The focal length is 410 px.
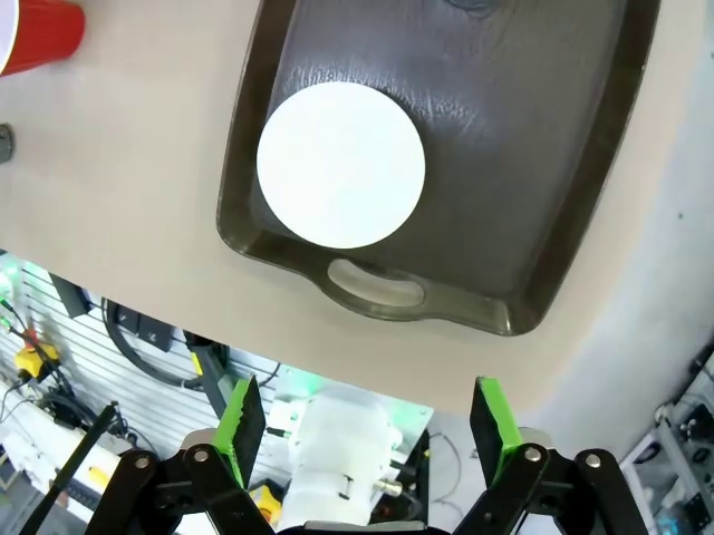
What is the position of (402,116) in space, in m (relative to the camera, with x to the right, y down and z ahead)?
(0.025, -0.101, 0.242)

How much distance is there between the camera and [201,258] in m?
0.372

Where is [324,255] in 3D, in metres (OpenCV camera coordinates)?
(-0.033, -0.018, 0.348)

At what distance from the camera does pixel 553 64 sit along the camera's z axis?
0.254m

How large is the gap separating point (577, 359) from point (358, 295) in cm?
137.6

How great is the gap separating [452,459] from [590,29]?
1.776 meters

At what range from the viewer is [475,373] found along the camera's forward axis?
1.267 feet

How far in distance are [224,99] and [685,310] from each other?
170.1cm

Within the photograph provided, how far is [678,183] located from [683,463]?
1176mm

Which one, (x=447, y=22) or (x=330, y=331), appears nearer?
(x=447, y=22)

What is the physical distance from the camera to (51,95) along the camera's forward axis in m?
0.313

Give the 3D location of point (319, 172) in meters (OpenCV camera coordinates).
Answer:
(-0.029, -0.070, 0.265)

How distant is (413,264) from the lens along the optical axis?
0.344m

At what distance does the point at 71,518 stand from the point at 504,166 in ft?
6.505

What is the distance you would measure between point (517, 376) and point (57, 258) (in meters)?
0.550

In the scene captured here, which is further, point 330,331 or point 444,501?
point 444,501

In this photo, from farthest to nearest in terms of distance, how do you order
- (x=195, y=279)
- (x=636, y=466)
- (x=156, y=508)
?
(x=636, y=466) > (x=195, y=279) > (x=156, y=508)

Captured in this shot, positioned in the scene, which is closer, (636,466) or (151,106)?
(151,106)

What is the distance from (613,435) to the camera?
1552mm

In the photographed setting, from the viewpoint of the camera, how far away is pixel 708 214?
1.066 meters

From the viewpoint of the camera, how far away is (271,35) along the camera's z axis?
26.3 cm

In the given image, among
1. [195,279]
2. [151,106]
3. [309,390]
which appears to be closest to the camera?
[151,106]

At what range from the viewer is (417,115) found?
0.288 meters
